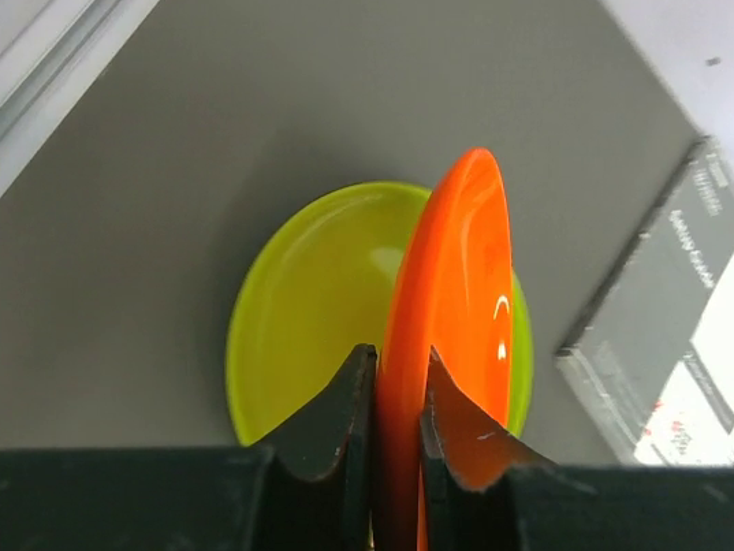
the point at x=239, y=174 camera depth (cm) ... 22.3
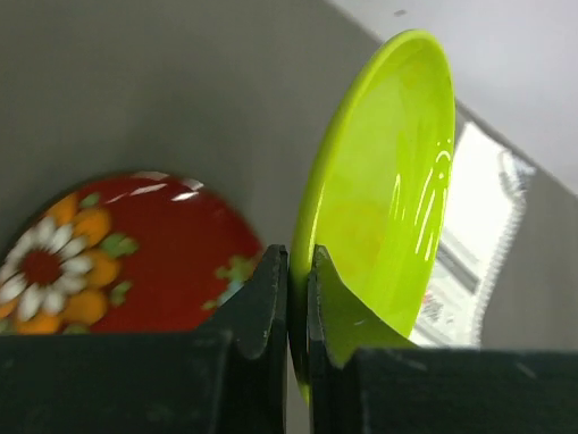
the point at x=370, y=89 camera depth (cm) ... 16.3
